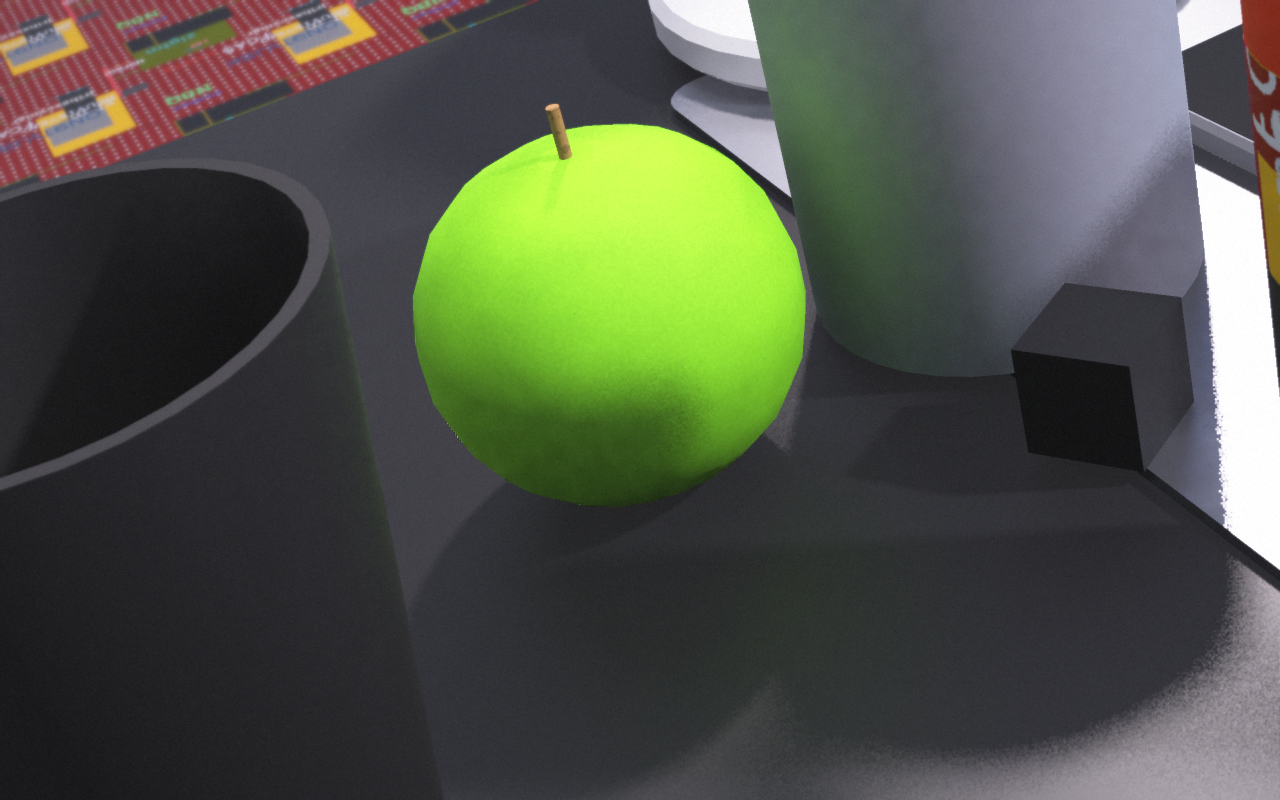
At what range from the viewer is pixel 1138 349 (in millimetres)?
410

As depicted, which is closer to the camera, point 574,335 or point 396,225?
point 574,335

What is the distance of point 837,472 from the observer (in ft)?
1.460

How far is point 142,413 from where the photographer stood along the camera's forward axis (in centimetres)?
37.9

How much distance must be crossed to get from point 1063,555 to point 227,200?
15.8 centimetres

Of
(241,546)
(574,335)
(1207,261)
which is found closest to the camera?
(241,546)

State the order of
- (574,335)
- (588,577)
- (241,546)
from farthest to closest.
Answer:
(588,577) → (574,335) → (241,546)

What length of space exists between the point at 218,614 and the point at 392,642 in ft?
0.137

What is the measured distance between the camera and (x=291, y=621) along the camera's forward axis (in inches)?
12.69

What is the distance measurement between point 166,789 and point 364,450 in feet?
0.180

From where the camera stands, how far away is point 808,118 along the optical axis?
0.443 m

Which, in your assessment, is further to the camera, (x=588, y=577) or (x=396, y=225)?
(x=396, y=225)

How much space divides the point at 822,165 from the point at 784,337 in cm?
4.0

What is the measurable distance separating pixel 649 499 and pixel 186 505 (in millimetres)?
148

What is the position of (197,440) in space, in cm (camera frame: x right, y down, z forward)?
(-5.7, 0.5, 29.8)

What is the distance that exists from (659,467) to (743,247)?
4.3 cm

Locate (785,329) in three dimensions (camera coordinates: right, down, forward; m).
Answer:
(0.027, -0.013, 0.427)

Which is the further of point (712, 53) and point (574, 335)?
point (712, 53)

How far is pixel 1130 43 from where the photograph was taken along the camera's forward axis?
1.404ft

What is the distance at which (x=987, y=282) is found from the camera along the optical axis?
44.3cm

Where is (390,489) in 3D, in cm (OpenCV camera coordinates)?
(-5.1, 1.8, 47.6)

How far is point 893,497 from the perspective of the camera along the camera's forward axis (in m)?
0.434

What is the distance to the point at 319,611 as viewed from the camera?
0.327 metres
